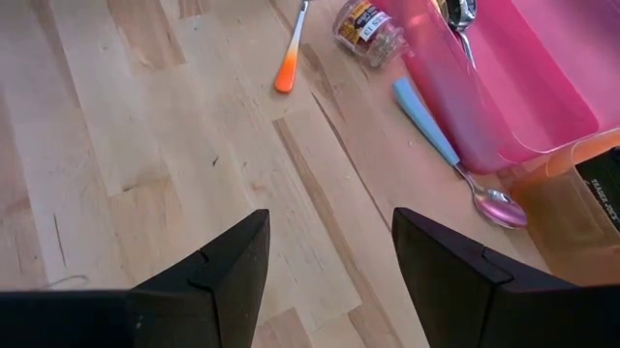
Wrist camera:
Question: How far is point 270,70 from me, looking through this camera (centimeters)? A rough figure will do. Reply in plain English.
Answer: In this image, the depth of point 270,70 is roughly 28 cm.

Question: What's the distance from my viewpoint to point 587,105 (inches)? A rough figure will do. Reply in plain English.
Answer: In this image, the depth of point 587,105 is roughly 12 in.

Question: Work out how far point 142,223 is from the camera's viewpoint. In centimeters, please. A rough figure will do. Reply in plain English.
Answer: In camera coordinates, point 142,223 has a depth of 22 cm.

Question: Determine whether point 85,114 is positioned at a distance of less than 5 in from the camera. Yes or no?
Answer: no

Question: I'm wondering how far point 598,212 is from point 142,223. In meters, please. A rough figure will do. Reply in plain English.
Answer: Point 598,212 lies at a distance from point 142,223 of about 0.30 m.

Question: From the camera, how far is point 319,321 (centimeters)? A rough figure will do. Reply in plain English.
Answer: Seen from the camera, point 319,321 lies at a depth of 21 cm.

